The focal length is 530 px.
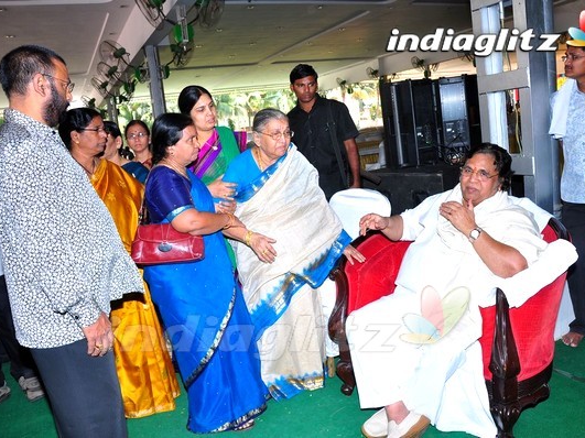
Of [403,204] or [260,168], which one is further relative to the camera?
[403,204]

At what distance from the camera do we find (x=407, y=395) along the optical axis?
2.17 metres

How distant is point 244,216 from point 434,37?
5.75 ft

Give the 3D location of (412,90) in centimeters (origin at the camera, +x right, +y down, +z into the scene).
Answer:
(104, -111, 456)

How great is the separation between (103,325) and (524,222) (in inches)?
65.9

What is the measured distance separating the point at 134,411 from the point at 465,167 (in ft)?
6.85

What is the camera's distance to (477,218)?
228 centimetres

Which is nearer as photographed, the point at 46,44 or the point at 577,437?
the point at 577,437

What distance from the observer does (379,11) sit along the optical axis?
364 inches

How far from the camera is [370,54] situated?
1520 centimetres

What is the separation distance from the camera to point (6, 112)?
5.04ft

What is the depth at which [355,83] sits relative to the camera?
1792 centimetres

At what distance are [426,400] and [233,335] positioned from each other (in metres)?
0.94

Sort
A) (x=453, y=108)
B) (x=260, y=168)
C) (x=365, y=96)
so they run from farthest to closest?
(x=365, y=96), (x=453, y=108), (x=260, y=168)

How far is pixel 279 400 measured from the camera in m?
2.75

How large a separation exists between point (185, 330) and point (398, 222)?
117cm

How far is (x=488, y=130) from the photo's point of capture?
3.13 meters

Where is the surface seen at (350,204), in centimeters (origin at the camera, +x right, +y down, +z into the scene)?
(33, -8, 298)

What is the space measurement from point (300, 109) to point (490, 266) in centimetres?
227

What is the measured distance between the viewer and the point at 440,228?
7.68 feet

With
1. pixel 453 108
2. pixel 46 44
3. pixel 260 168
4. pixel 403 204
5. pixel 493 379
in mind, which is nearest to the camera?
pixel 493 379

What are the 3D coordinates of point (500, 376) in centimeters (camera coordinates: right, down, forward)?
(81, 61, 203)

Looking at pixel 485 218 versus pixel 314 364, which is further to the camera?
pixel 314 364
